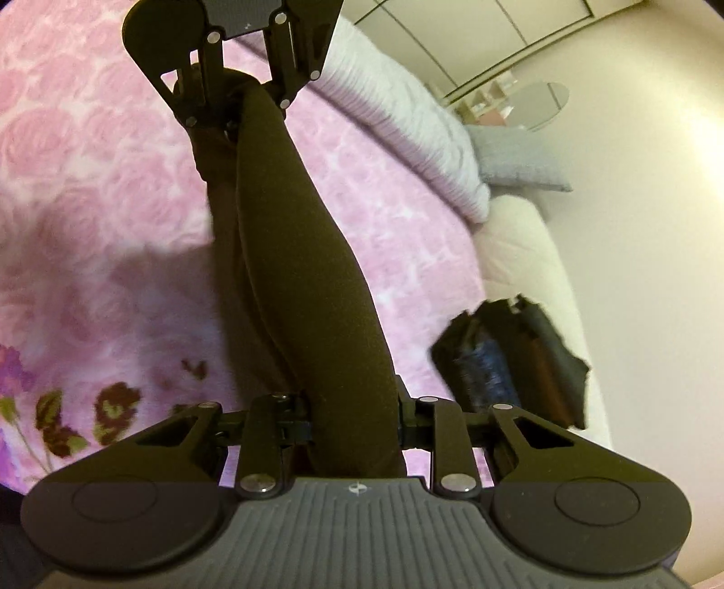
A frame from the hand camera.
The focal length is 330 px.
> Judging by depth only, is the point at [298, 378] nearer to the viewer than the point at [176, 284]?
yes
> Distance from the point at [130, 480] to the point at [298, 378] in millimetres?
61
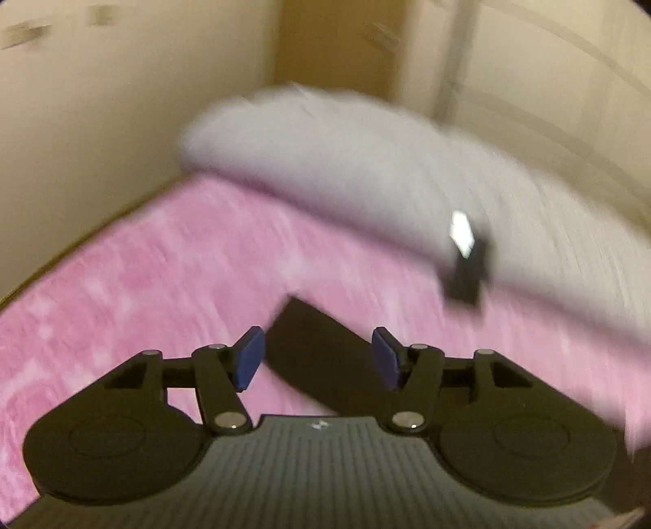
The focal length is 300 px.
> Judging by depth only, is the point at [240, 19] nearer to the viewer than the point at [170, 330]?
no
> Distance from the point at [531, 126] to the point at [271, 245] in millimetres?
1581
